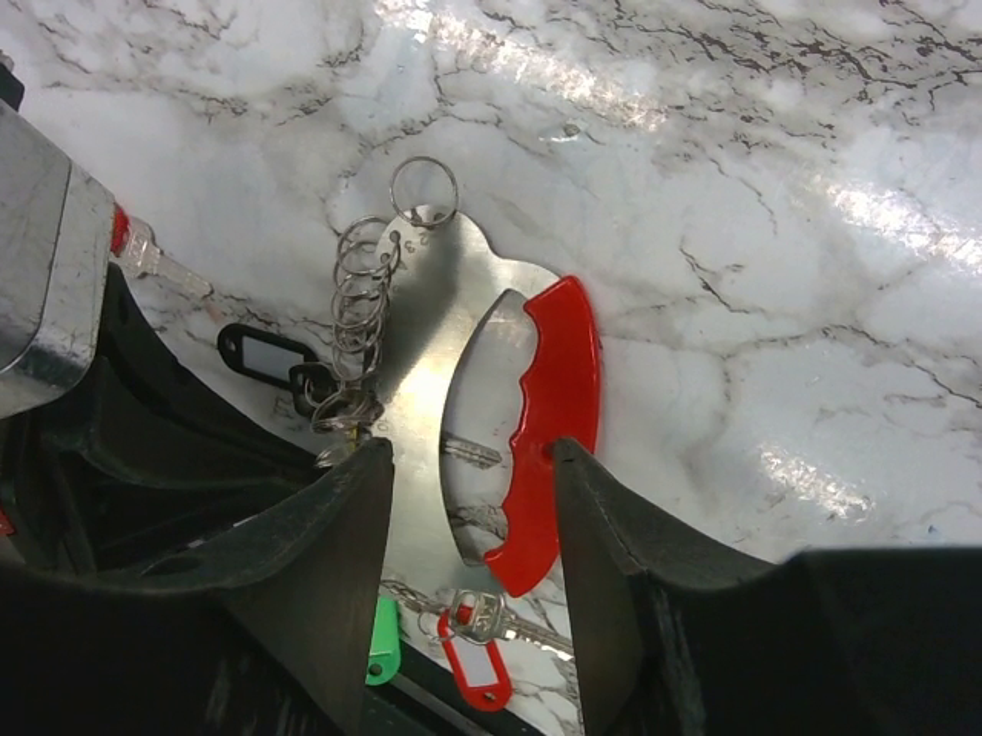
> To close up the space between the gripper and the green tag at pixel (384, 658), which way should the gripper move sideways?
Left
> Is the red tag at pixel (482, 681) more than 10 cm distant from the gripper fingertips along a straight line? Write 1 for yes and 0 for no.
1
